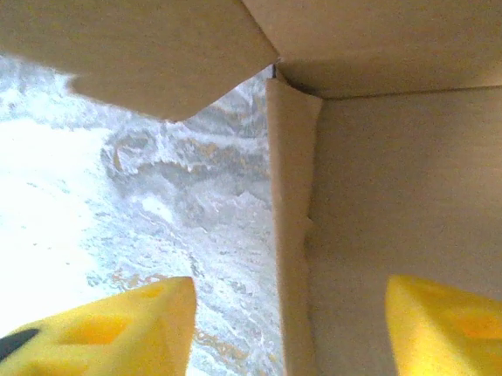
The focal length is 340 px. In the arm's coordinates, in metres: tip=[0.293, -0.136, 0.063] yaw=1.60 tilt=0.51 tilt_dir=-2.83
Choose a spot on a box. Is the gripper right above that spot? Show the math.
Box: pixel (414, 87)
Where the gripper would land: (305, 259)
Gap right in the picture ≈ 0.042 m
Gap up in the picture ≈ 0.065 m
Picture right, in the arm's axes = (cos(yaw), sin(yaw)) = (cos(1.60), sin(1.60)) = (-0.029, 1.000)
Picture up, in the arm's axes = (-sin(yaw), cos(yaw)) = (-1.000, -0.029)
Move = gap right × picture right + gap up × picture up = 0.042 × (-0.029, 1.000) + 0.065 × (-1.000, -0.029) = (-0.066, 0.040) m
New position = tip + move = (0.293, -0.136) + (-0.066, 0.040) = (0.227, -0.096) m
Length of the move = √((-0.066)² + 0.040²) = 0.077 m
Lined up (within 0.02 m)? 0.077 ≥ 0.02, so no
